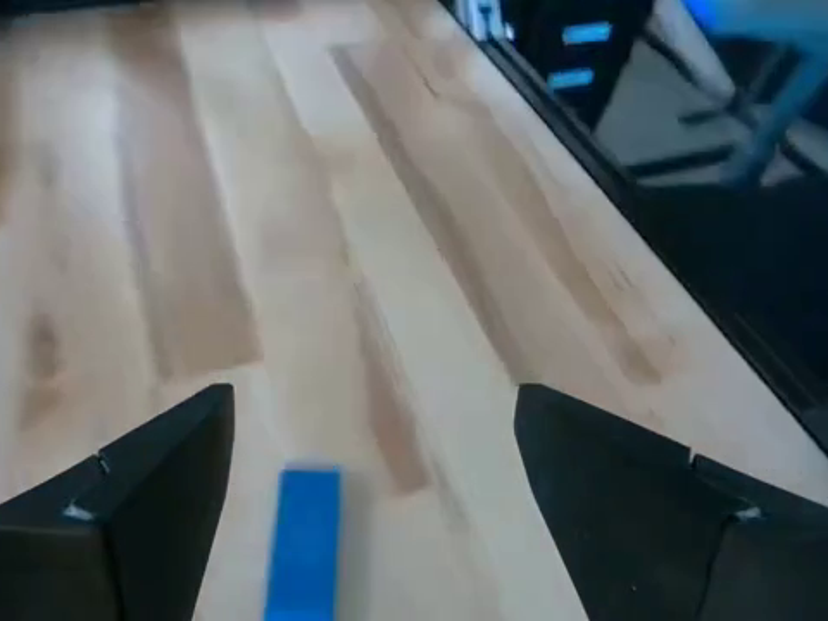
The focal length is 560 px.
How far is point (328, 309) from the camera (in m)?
0.234
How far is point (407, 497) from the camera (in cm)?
18.8
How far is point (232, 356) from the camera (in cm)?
22.0
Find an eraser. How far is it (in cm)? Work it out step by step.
Pixel: (304, 535)
Endpoints: (274, 542), (339, 546)
Apparent size = sqrt((339 - 274)**2 + (546 - 542)**2) = 65 px
Physical size ~ 2.0 cm
Distance = focal length * physical size / apparent size = 560 * 2.0 / 65 = 17.2 cm
